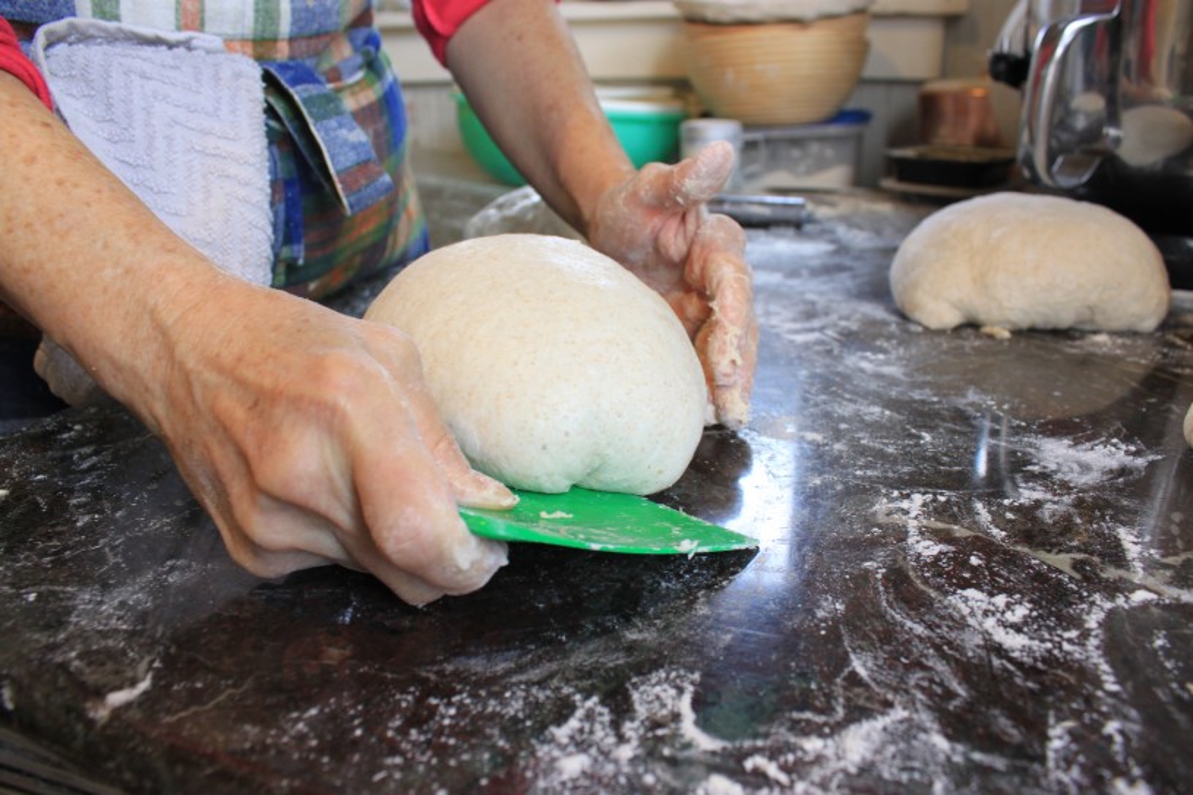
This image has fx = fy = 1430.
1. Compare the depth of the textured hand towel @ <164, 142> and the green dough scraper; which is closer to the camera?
green dough scraper
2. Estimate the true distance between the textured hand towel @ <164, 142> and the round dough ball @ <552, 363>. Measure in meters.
0.322
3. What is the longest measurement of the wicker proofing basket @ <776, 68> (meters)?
0.203
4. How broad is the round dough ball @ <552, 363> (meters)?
0.185
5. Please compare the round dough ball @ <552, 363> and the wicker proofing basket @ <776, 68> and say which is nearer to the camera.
round dough ball
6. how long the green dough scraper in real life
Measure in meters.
0.149
